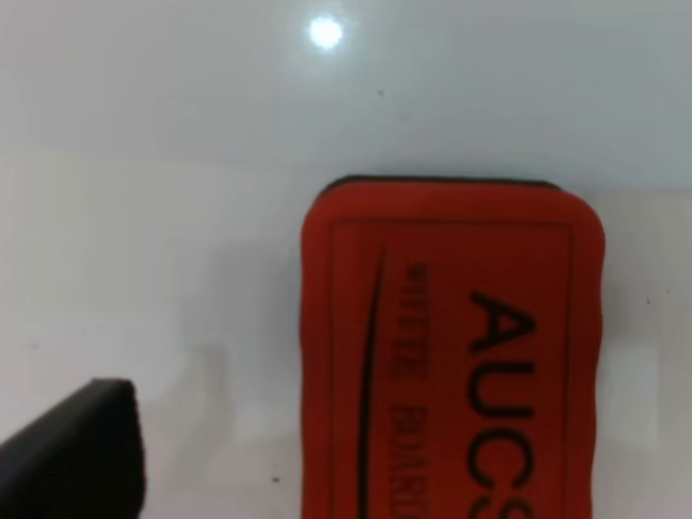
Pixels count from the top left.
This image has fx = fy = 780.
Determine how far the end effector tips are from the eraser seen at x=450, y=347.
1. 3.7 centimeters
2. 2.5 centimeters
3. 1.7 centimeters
1
